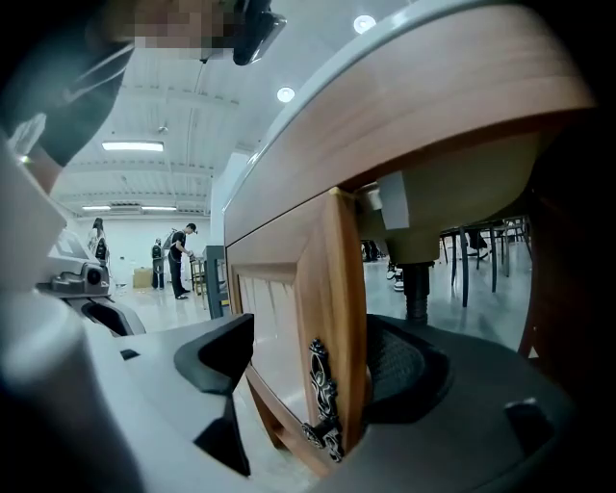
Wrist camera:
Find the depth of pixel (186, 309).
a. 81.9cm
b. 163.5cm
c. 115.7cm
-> b.
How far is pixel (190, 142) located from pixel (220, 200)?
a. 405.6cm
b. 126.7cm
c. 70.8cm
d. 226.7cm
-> b.
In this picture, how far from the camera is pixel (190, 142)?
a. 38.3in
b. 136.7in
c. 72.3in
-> c.
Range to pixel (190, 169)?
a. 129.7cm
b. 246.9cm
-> b.
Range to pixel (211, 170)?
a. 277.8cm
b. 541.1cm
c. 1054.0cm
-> a.
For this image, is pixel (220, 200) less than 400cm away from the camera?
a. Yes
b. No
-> a.
